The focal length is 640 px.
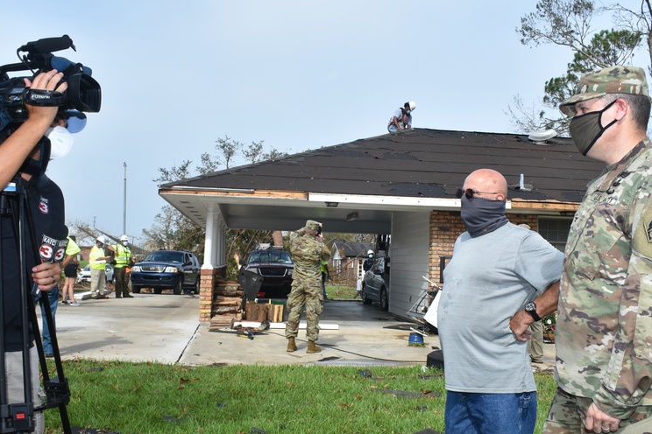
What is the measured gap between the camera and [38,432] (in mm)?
2515

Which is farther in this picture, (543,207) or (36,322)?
(543,207)

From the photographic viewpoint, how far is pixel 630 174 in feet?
7.53

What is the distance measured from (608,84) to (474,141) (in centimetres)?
1368

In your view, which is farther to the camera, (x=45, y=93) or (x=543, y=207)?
(x=543, y=207)

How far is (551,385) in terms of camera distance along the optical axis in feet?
22.9

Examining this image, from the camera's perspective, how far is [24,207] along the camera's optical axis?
2.40 meters

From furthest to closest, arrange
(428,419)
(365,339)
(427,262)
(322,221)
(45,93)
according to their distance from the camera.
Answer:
(322,221)
(427,262)
(365,339)
(428,419)
(45,93)

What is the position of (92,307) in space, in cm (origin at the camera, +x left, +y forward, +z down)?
(570, 1542, 222)

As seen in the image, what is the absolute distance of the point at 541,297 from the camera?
2877mm

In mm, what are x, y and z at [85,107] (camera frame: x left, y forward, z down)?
(931, 2446, -425)

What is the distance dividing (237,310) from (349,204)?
10.2ft

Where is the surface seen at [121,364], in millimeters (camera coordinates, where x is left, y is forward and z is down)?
(2447, 7552, 1766)

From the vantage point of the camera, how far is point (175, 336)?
35.0 feet

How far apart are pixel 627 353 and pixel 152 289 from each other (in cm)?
2396

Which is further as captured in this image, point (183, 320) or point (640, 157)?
point (183, 320)

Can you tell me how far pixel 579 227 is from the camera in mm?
2453

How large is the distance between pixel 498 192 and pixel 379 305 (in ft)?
56.3

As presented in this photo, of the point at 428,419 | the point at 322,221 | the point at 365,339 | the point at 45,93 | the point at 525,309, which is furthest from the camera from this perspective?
the point at 322,221

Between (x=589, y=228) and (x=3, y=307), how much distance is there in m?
2.14

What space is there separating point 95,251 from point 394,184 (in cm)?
973

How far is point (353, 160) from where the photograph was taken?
13703mm

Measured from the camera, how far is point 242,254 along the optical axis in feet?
103
